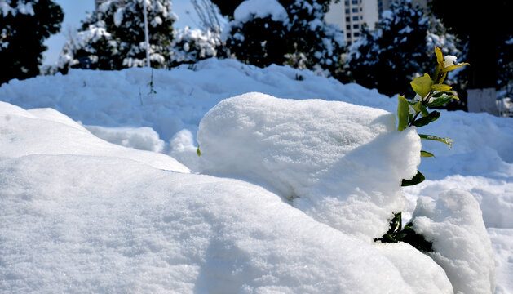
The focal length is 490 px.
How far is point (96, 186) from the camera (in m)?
0.882
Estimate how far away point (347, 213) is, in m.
0.831
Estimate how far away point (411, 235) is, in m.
0.953
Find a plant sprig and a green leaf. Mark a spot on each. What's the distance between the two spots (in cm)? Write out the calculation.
Plant sprig: pixel (425, 102), depth ≈ 88.8 cm
Green leaf: pixel (402, 113), depth ≈ 88.1 cm
Difference across the image ≈ 4.8 cm
Depth difference = 88.8 - 88.1 = 0.7 cm
Total distance = sqrt(difference across the image^2 + depth difference^2) = sqrt(4.8^2 + 0.7^2) = 4.9 cm
